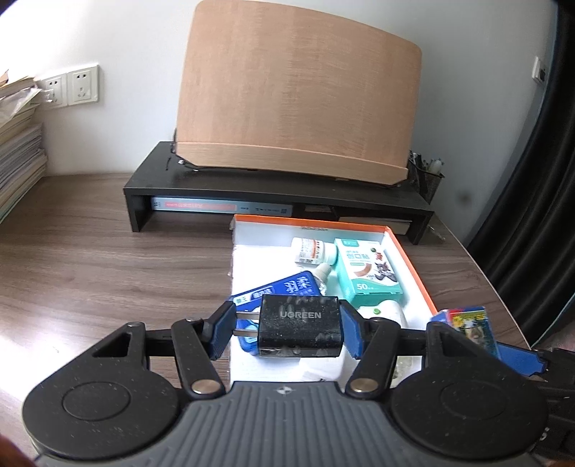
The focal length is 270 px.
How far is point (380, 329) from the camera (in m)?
0.091
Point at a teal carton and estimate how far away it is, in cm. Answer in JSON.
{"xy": [366, 276], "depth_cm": 31.6}
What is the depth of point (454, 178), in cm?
63.0
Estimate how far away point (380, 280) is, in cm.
31.4
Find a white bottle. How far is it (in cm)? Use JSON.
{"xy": [308, 250], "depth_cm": 34.2}
